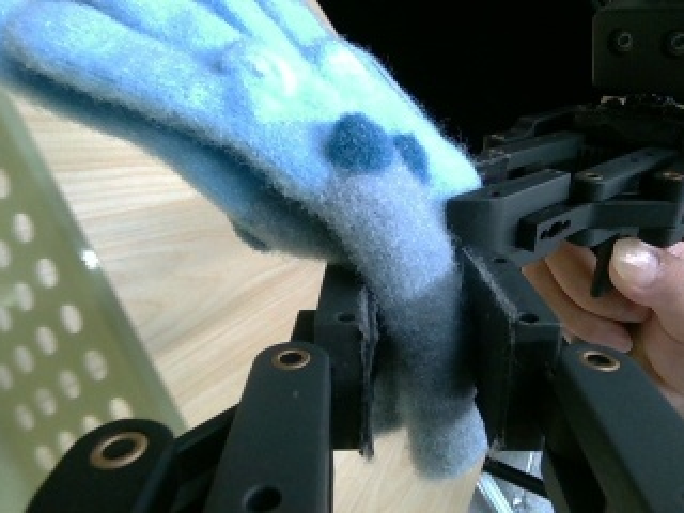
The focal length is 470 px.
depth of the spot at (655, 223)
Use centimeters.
12.9 cm.
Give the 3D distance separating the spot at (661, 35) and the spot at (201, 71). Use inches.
6.6 in.
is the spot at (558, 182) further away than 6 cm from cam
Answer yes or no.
Yes.
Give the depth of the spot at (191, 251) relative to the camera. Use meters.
0.270 m.
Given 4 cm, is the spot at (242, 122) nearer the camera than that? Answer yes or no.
No.
